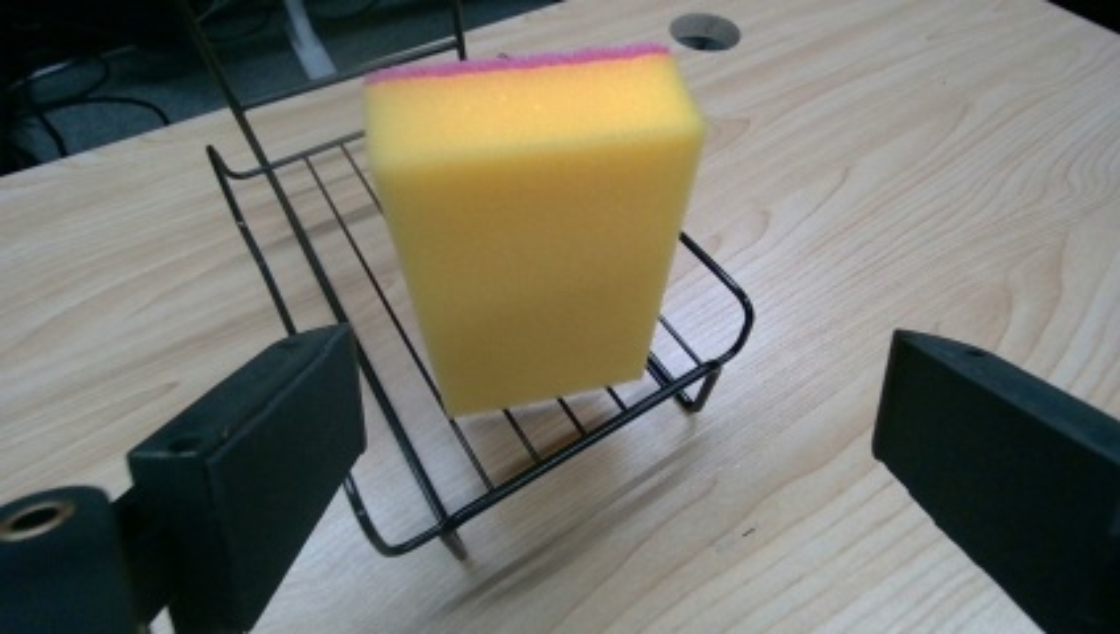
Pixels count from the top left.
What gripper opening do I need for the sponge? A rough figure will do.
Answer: Roughly 7 cm.
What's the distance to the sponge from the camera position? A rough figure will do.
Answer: I'd say 12 cm.
